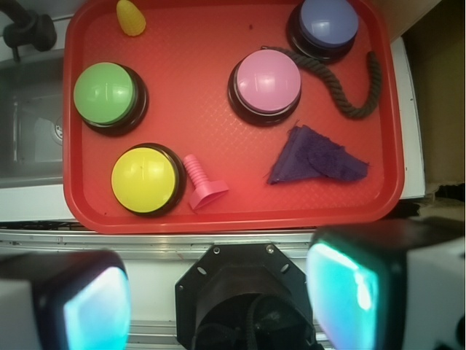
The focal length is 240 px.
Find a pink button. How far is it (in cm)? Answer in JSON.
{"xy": [267, 78], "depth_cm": 26.4}
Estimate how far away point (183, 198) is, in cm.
29.2
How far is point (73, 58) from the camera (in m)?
0.285
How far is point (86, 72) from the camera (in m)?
0.264
